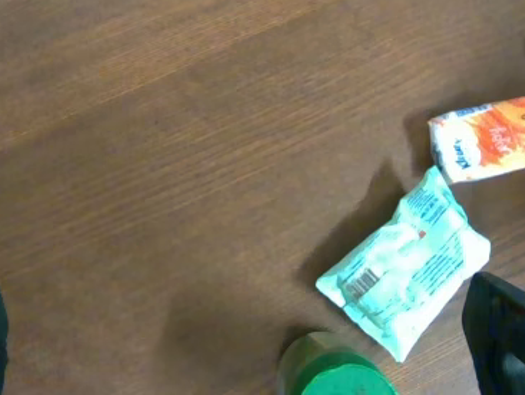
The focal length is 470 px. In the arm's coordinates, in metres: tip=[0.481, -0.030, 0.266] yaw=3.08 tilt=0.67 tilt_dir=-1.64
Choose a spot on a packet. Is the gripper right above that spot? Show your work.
Packet: at (395, 280)
Going straight down, the gripper lands at: (233, 255)
Error right in the image ≈ 0.119 m
Error up in the image ≈ -0.016 m
Image right, in the arm's axes = (cos(yaw), sin(yaw)) = (cos(3.08), sin(3.08)) = (-0.998, 0.062)
Image up, in the arm's axes = (-sin(yaw), cos(yaw)) = (-0.062, -0.998)
Move = error right × image right + error up × image up = 0.119 × (-0.998, 0.062) + (-0.016) × (-0.062, -0.998) = (-0.118, 0.023) m
New position = tip + move = (0.481, -0.030) + (-0.118, 0.023) = (0.363, -0.007) m
Distance to move = √((-0.118)² + 0.023²) = 0.120 m
Lined up (within 0.02 m)? 0.120 ≥ 0.02, so no
